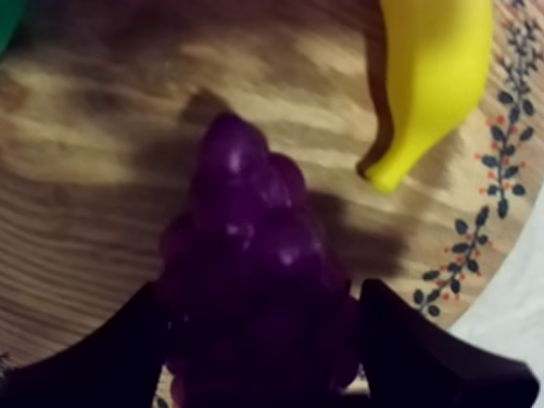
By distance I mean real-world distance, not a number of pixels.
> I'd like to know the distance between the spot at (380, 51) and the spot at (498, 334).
169mm
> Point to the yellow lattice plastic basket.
I don't see any yellow lattice plastic basket in this image.
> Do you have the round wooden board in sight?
yes
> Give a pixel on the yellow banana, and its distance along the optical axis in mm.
(430, 75), 112mm
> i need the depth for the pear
I can't see the pear here.
